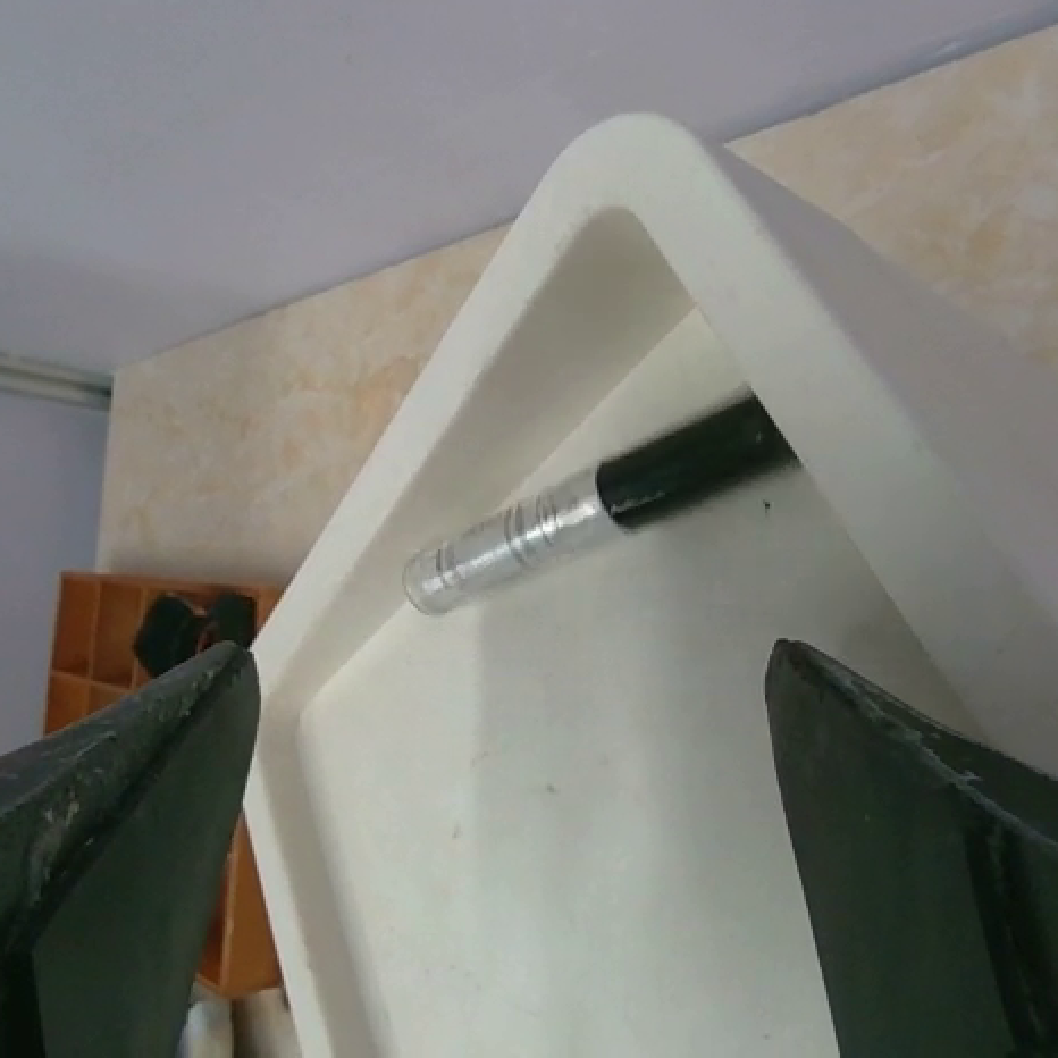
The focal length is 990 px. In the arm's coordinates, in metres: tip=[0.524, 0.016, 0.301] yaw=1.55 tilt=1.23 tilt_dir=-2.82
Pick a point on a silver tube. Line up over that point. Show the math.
Silver tube: pixel (548, 525)
Where the gripper would land: (657, 669)
Error right in the image: about -0.019 m
Error up in the image: about 0.028 m
Image right, in the arm's axes = (cos(yaw), sin(yaw)) = (cos(1.55), sin(1.55)) = (0.021, 1.000)
Image up, in the arm's axes = (-sin(yaw), cos(yaw)) = (-1.000, 0.021)
Move = error right * image right + error up * image up = -0.019 * (0.021, 1.000) + 0.028 * (-1.000, 0.021) = (-0.028, -0.018) m
Target = tip + move = (0.524, 0.016) + (-0.028, -0.018) = (0.496, -0.002) m
Distance to move = sqrt((-0.028)^2 + (-0.018)^2) = 0.033 m
Lined up to begin with (within 0.02 m)? 0.033 >= 0.02, so no
